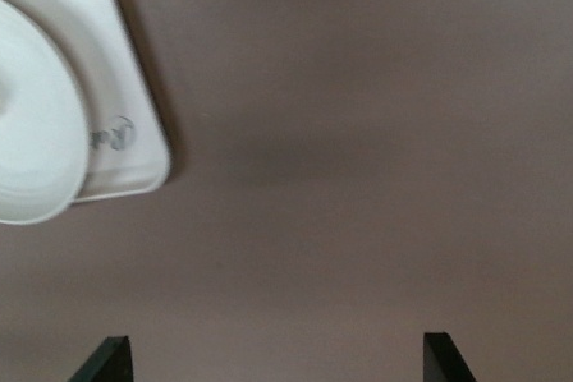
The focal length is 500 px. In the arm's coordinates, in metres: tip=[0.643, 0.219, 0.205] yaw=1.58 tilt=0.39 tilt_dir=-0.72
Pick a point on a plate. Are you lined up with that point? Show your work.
Plate: at (14, 168)
Spot straight below the gripper: (369, 136)
Error right in the picture ≈ -0.309 m
Error up in the picture ≈ -0.050 m
Picture right, in the arm's axes = (cos(yaw), sin(yaw)) = (cos(1.58), sin(1.58)) = (-0.009, 1.000)
Picture up, in the arm's axes = (-sin(yaw), cos(yaw)) = (-1.000, -0.009)
Move = error right × picture right + error up × picture up = -0.309 × (-0.009, 1.000) + (-0.050) × (-1.000, -0.009) = (0.053, -0.309) m
Target = tip + move = (0.643, 0.219) + (0.053, -0.309) = (0.696, -0.090) m
Length of the move = √(0.053² + (-0.309)²) = 0.314 m
Lined up (within 0.02 m)? 0.314 ≥ 0.02, so no
